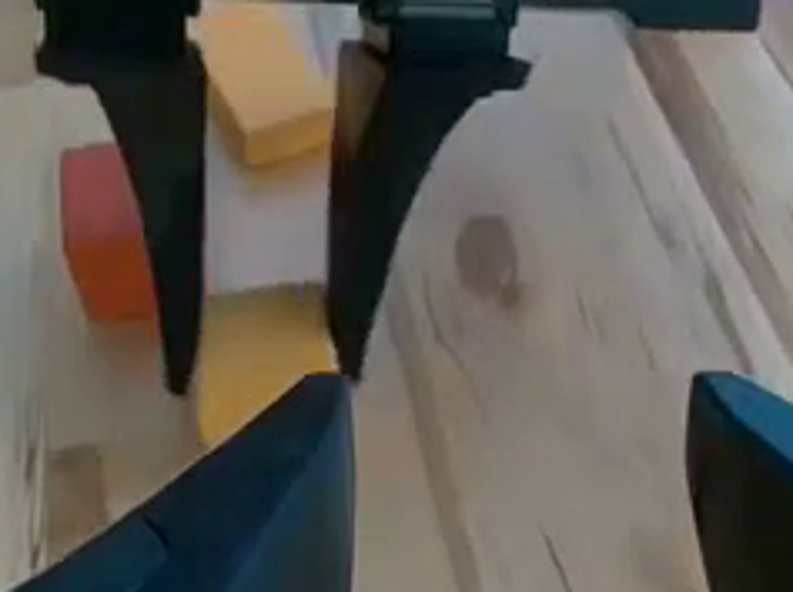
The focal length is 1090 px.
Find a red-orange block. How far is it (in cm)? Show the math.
Location: (102, 225)
Endpoints: (89, 149), (117, 318)
Size in the image = √((117 − 89)² + (318 − 149)²) = 171 px
Actual size ≈ 4.1 cm
Depth = focal length × actual size / size in the image = 1090 × 4.1 / 171 = 26.1 cm
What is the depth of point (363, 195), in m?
0.22
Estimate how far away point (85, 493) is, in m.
0.23
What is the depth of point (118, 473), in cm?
23.9
